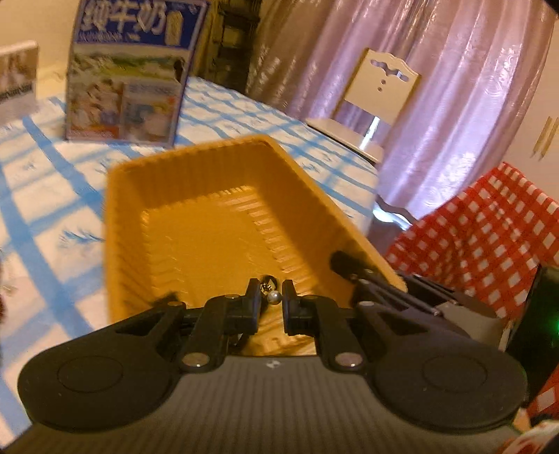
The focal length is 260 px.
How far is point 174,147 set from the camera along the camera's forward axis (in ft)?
1.469

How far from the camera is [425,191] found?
147.2cm

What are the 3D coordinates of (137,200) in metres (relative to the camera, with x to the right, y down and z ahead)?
(-0.165, -0.026, 0.288)

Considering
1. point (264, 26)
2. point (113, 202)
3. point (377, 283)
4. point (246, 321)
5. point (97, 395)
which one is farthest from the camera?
point (264, 26)

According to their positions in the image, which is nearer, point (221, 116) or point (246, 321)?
point (246, 321)

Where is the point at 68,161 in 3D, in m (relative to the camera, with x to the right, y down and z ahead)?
(-0.328, -0.096, 0.316)

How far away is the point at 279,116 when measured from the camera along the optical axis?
2.707ft

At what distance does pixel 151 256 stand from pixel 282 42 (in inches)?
68.26

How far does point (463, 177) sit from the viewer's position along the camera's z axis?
4.237ft

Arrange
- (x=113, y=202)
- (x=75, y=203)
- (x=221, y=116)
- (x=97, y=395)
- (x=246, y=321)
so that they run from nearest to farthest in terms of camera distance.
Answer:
1. (x=97, y=395)
2. (x=246, y=321)
3. (x=113, y=202)
4. (x=75, y=203)
5. (x=221, y=116)

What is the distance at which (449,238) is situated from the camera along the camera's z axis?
2.259ft

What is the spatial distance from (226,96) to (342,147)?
17.16 inches

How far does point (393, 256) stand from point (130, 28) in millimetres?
948

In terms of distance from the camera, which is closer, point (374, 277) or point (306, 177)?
point (374, 277)

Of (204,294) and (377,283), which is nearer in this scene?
(377,283)

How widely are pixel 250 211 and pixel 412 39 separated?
1530 millimetres

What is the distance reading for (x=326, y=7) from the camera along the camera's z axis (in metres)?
1.221

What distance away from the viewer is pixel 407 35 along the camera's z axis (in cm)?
107.3

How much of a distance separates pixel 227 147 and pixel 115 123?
0.243 m

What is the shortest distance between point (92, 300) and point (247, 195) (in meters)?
0.228

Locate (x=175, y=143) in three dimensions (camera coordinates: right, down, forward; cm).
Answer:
(-18.5, -14.9, 45.9)

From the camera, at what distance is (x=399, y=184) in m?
1.525

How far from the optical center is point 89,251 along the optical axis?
227 millimetres
